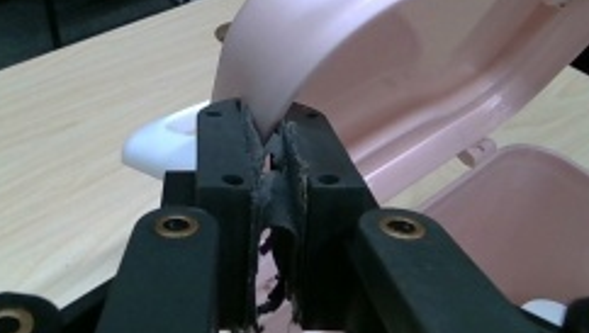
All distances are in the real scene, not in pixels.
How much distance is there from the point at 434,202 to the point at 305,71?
202 mm

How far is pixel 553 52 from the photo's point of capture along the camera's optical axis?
0.269m

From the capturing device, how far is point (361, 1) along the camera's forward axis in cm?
9.3

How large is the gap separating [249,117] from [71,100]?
1.385 ft

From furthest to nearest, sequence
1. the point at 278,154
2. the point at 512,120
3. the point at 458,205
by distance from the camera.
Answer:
1. the point at 512,120
2. the point at 458,205
3. the point at 278,154

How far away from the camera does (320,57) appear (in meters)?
0.093

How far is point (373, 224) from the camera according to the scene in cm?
7.6

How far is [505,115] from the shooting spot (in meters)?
0.299

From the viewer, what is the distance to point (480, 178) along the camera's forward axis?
30.2 cm

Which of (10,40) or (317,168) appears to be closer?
(317,168)

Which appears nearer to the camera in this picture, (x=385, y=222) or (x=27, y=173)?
(x=385, y=222)

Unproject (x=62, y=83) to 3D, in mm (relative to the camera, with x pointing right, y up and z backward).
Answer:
(-227, 80, -485)

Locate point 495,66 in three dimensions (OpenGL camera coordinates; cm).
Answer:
(10.0, 5.1, -28.2)

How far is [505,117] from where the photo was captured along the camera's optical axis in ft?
0.986

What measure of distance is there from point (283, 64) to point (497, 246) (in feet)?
0.948

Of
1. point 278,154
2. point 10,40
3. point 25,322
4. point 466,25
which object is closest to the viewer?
point 25,322

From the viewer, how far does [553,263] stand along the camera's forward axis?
1.085ft

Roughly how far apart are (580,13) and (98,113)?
37.2cm

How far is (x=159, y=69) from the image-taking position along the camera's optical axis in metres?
0.517

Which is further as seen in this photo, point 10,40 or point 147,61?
point 10,40

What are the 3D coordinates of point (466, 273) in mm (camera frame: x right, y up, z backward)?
(20, -12, -67)

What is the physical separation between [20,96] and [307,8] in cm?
45.5

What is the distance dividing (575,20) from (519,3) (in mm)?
25
